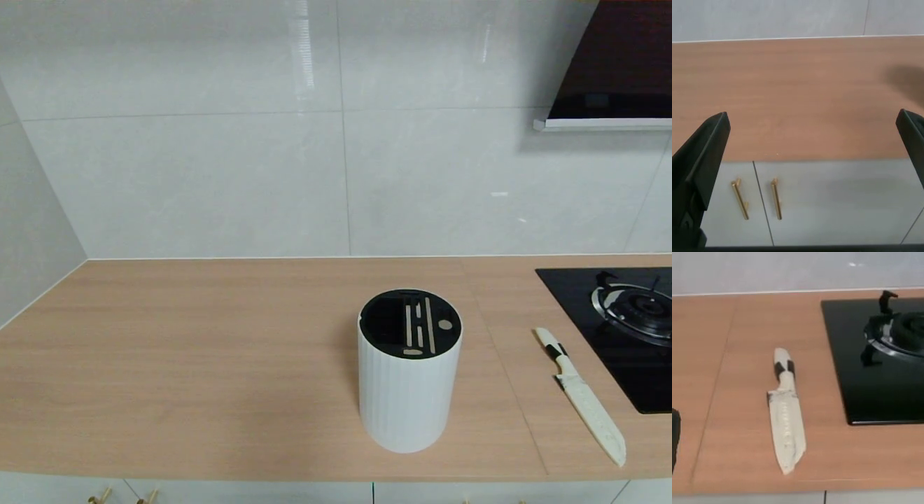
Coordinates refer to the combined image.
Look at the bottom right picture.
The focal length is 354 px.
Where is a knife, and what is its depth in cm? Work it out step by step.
Position in the image: (785, 420)
Endpoints: (770, 413), (800, 408)
Apparent size = sqrt((800 - 770)^2 + (413 - 408)^2) = 30 px
Real size ≈ 4.2 cm
Distance = focal length * real size / apparent size = 354 * 4.2 / 30 = 49.6 cm
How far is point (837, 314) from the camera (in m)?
0.724
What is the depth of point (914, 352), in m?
0.597
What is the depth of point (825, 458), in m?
0.430
